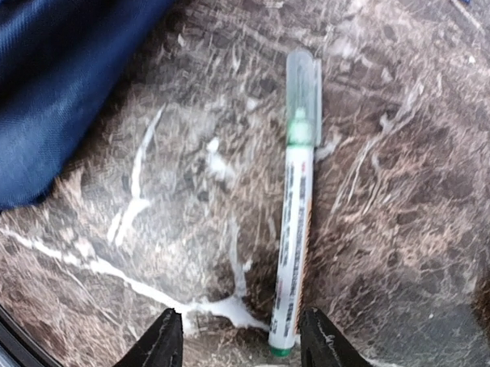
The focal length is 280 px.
How far off is the bag at pixel (64,43) from the hand's fingertips? No need to be exact.

Straight-line range from the fingertips to the bag at pixel (64,43): 13 cm.

